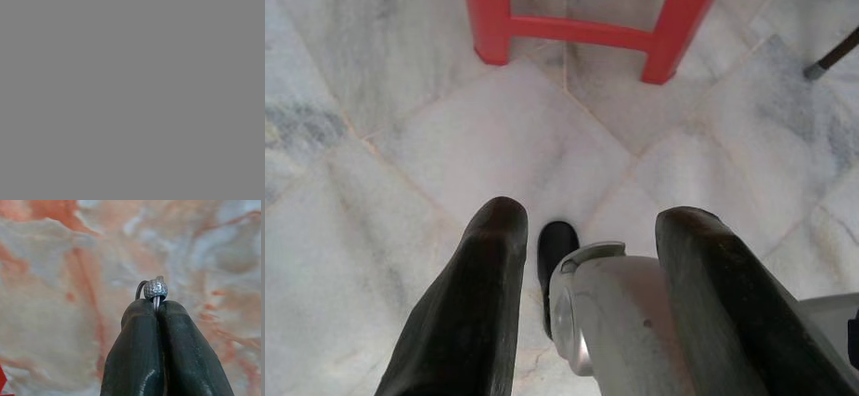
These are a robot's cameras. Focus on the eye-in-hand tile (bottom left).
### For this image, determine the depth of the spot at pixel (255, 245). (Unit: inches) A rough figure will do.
Looks like 9 inches.

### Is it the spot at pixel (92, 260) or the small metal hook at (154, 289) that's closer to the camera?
The small metal hook at (154, 289) is nearer the lens.

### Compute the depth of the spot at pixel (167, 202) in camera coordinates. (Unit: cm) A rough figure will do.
The camera is 20 centimetres from the spot at pixel (167, 202).

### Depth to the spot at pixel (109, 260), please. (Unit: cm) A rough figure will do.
It's roughly 23 centimetres from the lens.

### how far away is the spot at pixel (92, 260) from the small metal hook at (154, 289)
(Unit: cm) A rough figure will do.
Approximately 14 centimetres.

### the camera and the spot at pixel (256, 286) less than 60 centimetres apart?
Yes.

